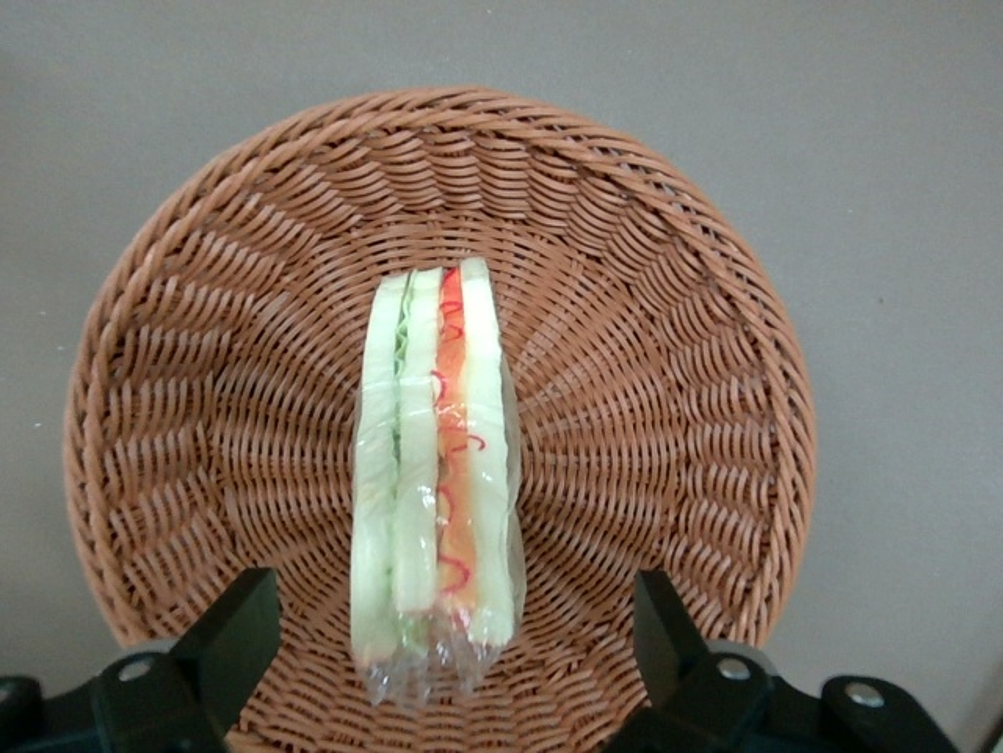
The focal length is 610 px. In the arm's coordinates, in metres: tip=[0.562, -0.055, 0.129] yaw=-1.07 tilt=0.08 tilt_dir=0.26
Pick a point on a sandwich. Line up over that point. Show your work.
Sandwich: pixel (434, 488)
Going straight down, the gripper lands at: (461, 574)
Gap right in the image ≈ -0.008 m
Gap up in the image ≈ 0.023 m
Image right, in the arm's axes = (cos(yaw), sin(yaw)) = (cos(-1.07), sin(-1.07)) = (0.480, -0.877)
Image up, in the arm's axes = (-sin(yaw), cos(yaw)) = (0.877, 0.480)
Move = gap right × image right + gap up × image up = -0.008 × (0.480, -0.877) + 0.023 × (0.877, 0.480) = (0.016, 0.018) m
Target = tip + move = (0.562, -0.055) + (0.016, 0.018) = (0.578, -0.037) m
Distance to move = √(0.016² + 0.018²) = 0.024 m
Lined up before moving (within 0.02 m)? 0.024 ≥ 0.02, so no
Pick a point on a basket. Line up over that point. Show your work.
Basket: pixel (674, 312)
Going straight down, the gripper lands at: (461, 574)
Gap right in the image ≈ 0.087 m
Gap up in the image ≈ 0.073 m
Image right, in the arm's axes = (cos(yaw), sin(yaw)) = (cos(-1.07), sin(-1.07)) = (0.480, -0.877)
Image up, in the arm's axes = (-sin(yaw), cos(yaw)) = (0.877, 0.480)
Move = gap right × image right + gap up × image up = 0.087 × (0.480, -0.877) + 0.073 × (0.877, 0.480) = (0.106, -0.041) m
Target = tip + move = (0.562, -0.055) + (0.106, -0.041) = (0.668, -0.096) m
Distance to move = √(0.106² + (-0.041)²) = 0.114 m
Lined up before moving (within 0.02 m)? 0.114 ≥ 0.02, so no
